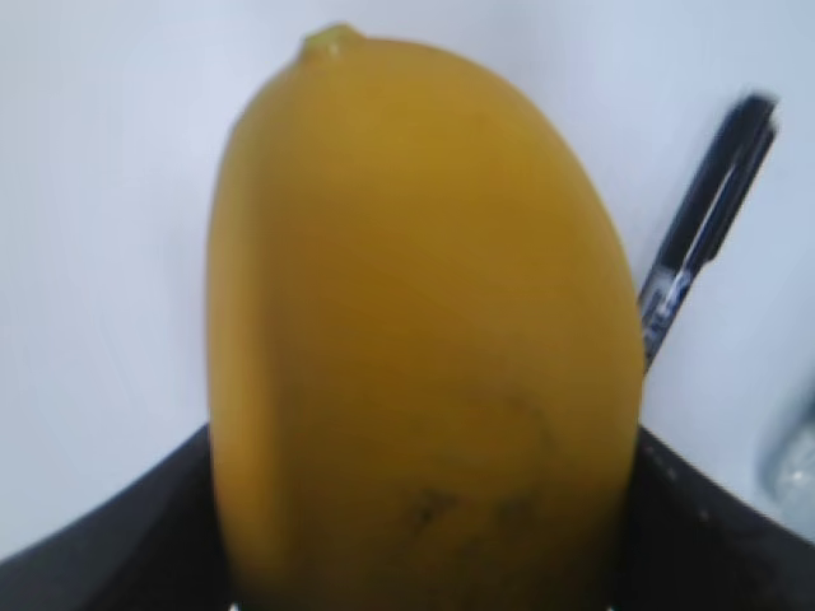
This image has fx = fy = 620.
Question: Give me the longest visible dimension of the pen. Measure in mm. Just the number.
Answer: 72

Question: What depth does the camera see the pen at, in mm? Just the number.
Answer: 168

